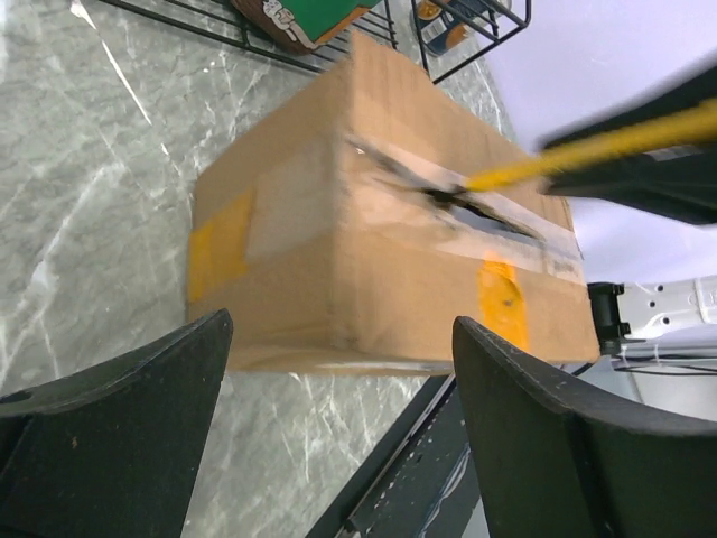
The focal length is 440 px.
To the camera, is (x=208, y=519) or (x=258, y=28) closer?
(x=208, y=519)

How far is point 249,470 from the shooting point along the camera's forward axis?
0.323 meters

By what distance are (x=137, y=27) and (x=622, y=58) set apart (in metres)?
0.663

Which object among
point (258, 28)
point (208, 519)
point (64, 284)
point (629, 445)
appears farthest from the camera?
point (258, 28)

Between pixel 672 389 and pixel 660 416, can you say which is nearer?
pixel 660 416

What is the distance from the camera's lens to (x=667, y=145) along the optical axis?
0.526ft

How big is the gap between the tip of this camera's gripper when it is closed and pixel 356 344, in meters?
0.028

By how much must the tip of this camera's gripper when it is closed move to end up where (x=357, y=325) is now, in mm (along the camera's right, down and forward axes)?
(6, 4, 27)

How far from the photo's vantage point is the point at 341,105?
19.9 centimetres

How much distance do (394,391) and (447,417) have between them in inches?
3.44

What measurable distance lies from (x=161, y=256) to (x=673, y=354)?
848 millimetres

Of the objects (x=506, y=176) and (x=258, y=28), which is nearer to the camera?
(x=506, y=176)

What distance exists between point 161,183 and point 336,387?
0.221 meters

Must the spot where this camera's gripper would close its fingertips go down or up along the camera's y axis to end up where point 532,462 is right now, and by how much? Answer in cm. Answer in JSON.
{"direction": "down", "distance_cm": 1.8}

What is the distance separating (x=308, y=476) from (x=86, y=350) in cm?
19.6

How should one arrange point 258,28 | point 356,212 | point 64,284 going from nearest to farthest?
point 356,212 < point 64,284 < point 258,28

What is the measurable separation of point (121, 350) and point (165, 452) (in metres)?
0.207

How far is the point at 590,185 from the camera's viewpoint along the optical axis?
182mm

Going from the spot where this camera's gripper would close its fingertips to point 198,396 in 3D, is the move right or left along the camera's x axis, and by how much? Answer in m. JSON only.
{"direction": "left", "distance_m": 0.038}

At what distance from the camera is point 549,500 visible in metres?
0.075

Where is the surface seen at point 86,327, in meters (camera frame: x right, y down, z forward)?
(-0.167, 0.035, 0.269)

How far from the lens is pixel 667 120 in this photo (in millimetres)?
158

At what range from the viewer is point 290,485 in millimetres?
344

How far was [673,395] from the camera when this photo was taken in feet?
2.663

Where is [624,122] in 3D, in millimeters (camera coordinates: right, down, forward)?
(104, -58, 169)

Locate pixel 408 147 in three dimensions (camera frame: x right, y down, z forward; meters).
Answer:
(0.026, -0.063, 0.221)

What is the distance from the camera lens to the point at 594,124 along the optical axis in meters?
0.178
